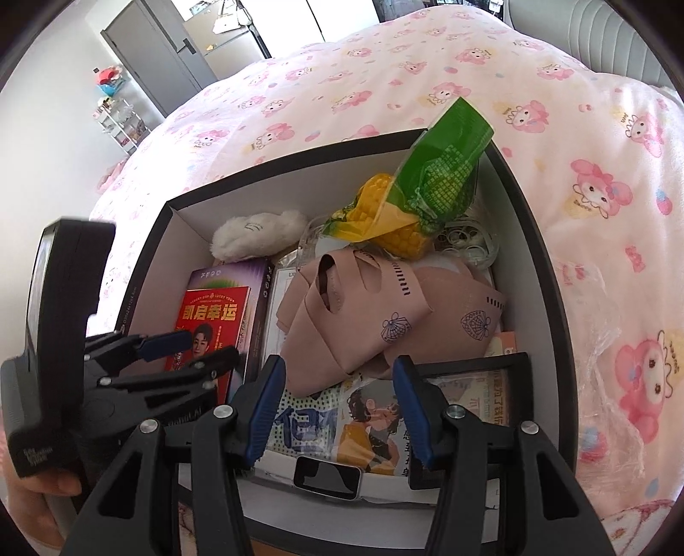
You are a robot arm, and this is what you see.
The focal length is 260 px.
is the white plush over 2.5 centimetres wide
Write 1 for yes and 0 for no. 1
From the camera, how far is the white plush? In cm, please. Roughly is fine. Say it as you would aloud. Twenty-two centimetres.
